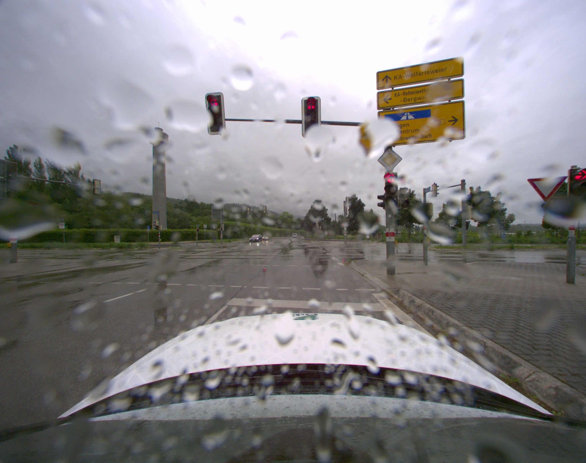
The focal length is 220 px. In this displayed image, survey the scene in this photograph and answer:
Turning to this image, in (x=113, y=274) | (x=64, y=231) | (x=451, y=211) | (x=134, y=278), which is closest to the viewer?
(x=134, y=278)

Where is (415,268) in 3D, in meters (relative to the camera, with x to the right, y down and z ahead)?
(4.72, 1.50, 8.76)

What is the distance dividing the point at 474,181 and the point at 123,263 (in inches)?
649

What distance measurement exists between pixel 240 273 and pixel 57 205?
111488mm

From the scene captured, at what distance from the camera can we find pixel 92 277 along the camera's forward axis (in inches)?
315

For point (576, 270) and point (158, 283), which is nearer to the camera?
point (158, 283)

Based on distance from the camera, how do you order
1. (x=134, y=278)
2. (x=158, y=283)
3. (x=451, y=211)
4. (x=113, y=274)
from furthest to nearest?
(x=451, y=211) > (x=113, y=274) > (x=134, y=278) > (x=158, y=283)

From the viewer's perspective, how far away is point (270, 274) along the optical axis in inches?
311

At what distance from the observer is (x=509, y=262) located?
31.3 ft

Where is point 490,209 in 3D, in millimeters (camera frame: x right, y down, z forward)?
(29808, -3108, 33731)

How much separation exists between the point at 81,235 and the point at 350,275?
172 feet

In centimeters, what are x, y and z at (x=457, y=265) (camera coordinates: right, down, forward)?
(687, 150, 939)

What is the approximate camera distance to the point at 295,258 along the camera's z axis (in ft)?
42.3

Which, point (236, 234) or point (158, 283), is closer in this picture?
point (158, 283)

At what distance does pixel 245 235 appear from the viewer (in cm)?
5403

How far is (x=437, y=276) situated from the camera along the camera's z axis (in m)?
7.06

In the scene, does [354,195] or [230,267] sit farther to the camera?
[354,195]

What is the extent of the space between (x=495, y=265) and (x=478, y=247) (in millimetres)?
9484

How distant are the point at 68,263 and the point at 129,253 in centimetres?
1412

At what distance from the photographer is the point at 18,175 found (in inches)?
521

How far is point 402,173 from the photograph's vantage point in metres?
7.56

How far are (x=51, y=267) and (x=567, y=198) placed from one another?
55596 millimetres

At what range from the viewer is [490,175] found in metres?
7.37
